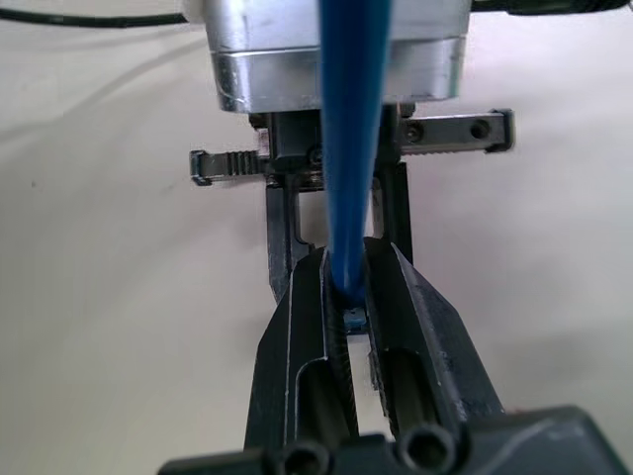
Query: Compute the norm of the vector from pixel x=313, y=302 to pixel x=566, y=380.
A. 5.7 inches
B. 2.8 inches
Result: A.
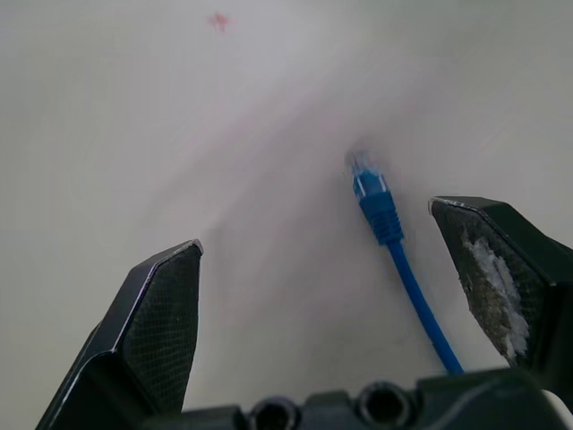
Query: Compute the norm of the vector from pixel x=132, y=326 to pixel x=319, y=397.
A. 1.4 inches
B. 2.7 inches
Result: A.
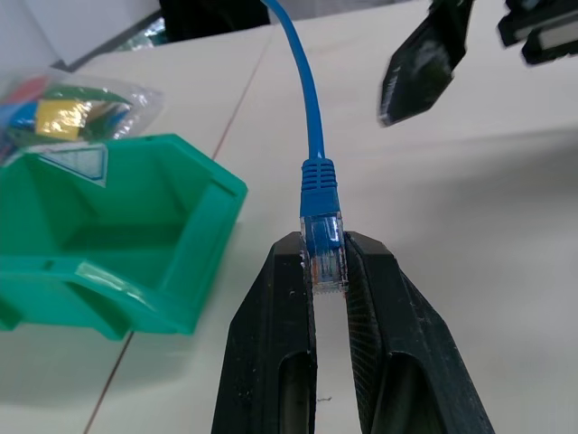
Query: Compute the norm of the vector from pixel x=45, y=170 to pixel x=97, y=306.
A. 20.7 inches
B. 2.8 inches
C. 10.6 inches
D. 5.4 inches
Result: D.
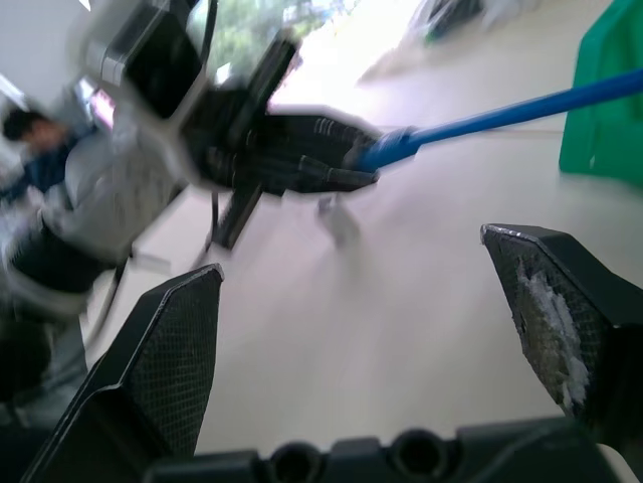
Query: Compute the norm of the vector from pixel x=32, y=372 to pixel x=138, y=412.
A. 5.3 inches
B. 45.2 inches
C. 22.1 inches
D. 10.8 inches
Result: D.
